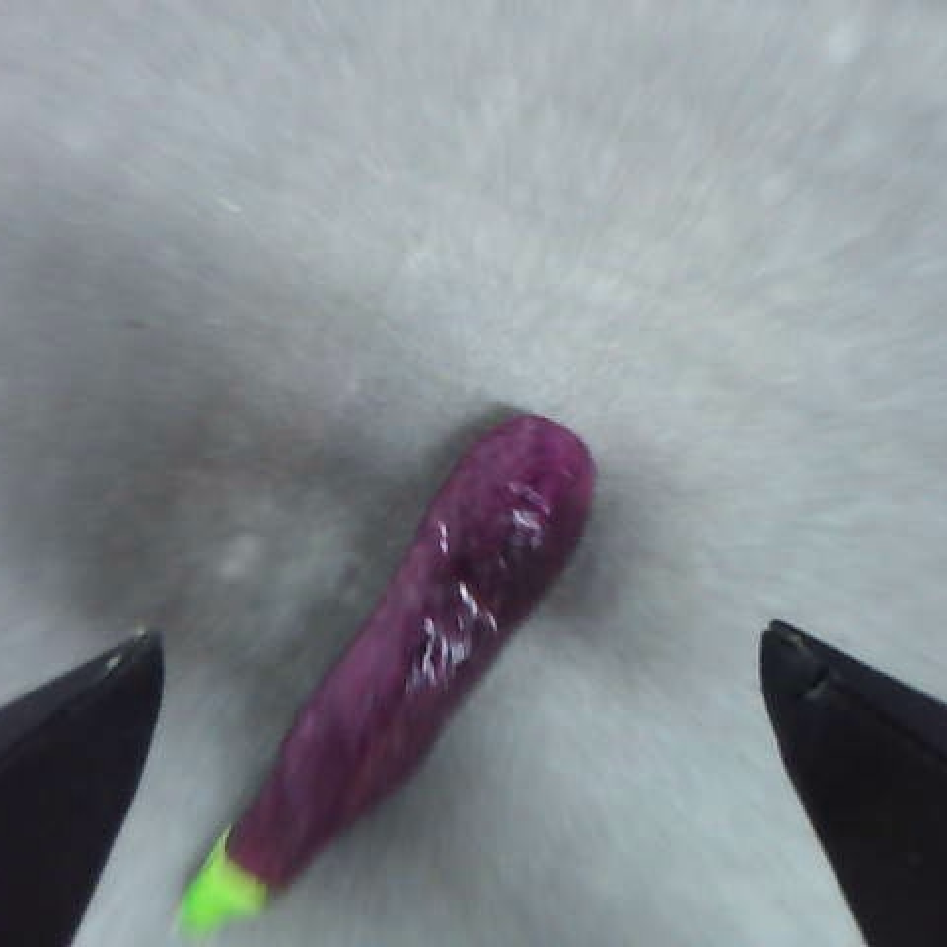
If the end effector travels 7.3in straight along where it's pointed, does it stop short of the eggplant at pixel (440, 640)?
no
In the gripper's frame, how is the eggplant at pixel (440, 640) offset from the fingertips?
left by 0.3in / down by 2.1in / forward by 3.8in
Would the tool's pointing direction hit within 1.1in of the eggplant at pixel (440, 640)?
no
